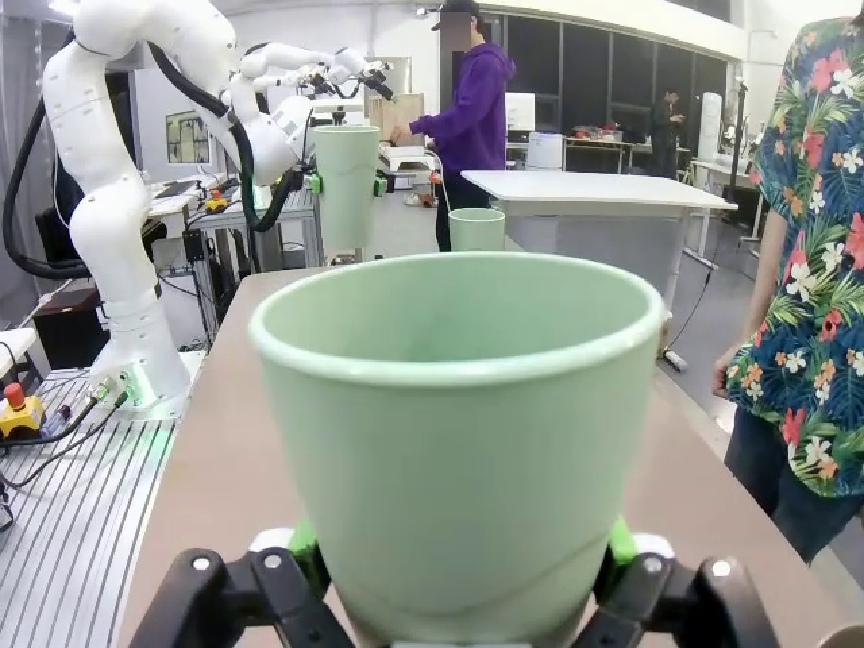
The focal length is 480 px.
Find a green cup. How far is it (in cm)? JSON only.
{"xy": [475, 228], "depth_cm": 71.1}
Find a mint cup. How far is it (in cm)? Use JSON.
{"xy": [461, 394], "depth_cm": 6.0}
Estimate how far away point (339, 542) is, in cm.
8.2
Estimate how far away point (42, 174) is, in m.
3.306
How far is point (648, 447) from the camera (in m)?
0.495
